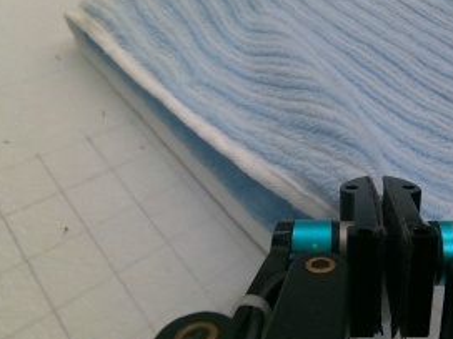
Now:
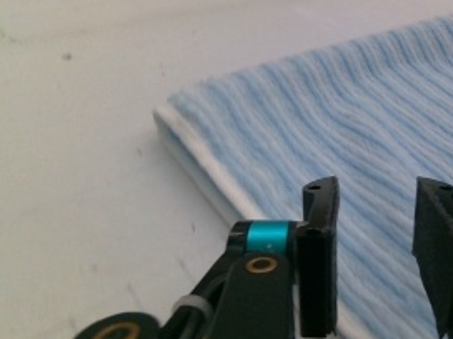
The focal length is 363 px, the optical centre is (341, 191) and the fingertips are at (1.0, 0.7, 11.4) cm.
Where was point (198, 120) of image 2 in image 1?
[101, 15]
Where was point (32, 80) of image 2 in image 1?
out of view
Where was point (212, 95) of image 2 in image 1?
out of view
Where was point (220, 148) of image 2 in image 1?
[126, 39]
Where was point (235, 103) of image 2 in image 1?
[142, 4]
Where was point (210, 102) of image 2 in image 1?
[115, 1]
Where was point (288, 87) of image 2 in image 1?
out of view
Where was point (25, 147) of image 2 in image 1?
out of view
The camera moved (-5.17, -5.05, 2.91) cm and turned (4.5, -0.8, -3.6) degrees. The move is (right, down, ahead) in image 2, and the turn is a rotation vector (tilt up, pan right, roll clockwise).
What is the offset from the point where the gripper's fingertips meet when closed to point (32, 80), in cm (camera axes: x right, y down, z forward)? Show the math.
In image 1: out of view, so can't triangulate
Depth by eye: about 20.3 cm
Right of the camera: about -17.5 cm
Down from the camera: about -6.3 cm
From the fingertips = (right, down, depth) - fingertips = (-17.5, -6.3, 20.3) - (1.0, 0.7, 11.4) = (-18.5, -7.0, 8.9) cm
Would closing now pinch that exact spot? no
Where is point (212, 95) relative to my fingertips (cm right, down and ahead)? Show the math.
In image 1: out of view, so can't triangulate
Depth by eye: about 20.2 cm
Right of the camera = (x - centre x) * depth / focal length = (212 - 341) * 20.2 / 363 = -7.2 cm
Down from the camera = (y - centre y) * depth / focal length = (95 - 191) * 20.2 / 363 = -5.3 cm
From the fingertips = (right, down, depth) - fingertips = (-7.2, -5.3, 20.2) - (1.0, 0.7, 11.4) = (-8.2, -6.0, 8.8) cm
Would closing now pinch that exact spot? no
